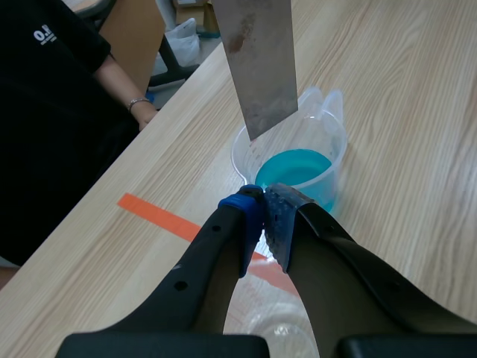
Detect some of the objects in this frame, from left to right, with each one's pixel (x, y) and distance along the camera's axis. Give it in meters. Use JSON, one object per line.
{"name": "orange tape strip", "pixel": [176, 224], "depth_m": 0.331}
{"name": "white plastic bag", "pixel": [183, 40], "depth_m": 2.163}
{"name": "cardboard box", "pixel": [204, 16], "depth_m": 2.322}
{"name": "metal blade", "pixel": [256, 35], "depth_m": 0.154}
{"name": "blue liquid", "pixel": [296, 166], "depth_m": 0.300}
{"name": "clear plastic measuring cup", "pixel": [317, 129], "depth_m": 0.268}

